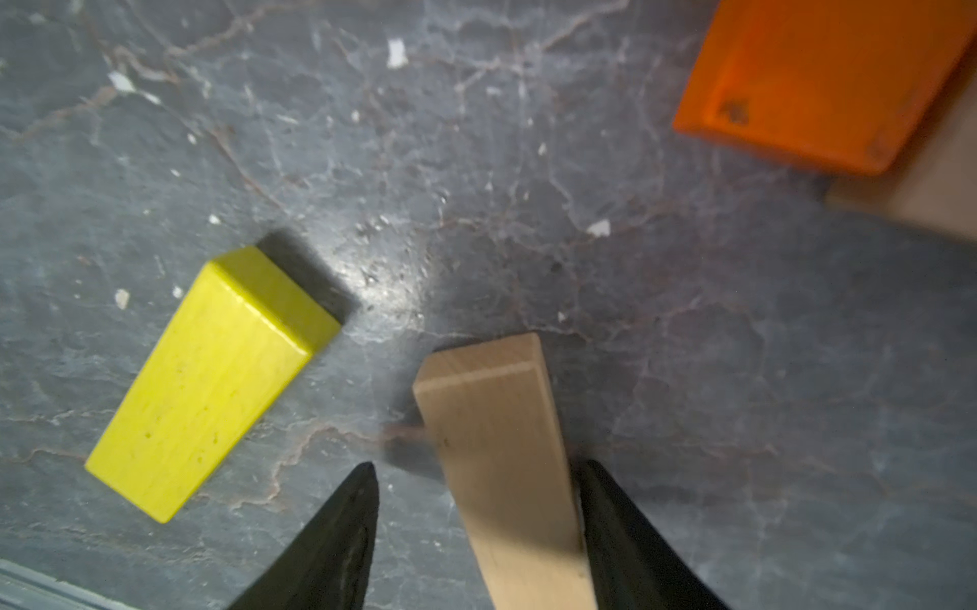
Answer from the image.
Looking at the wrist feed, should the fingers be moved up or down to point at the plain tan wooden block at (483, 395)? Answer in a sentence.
That's a move up.

